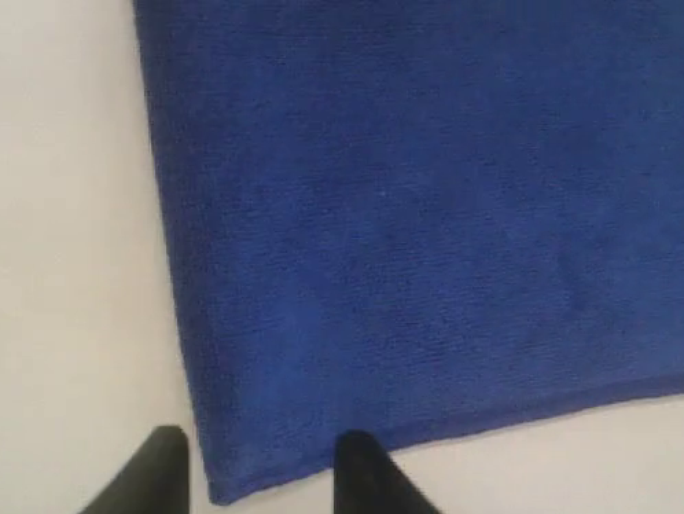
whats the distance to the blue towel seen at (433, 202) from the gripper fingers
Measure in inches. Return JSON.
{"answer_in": 3.3}
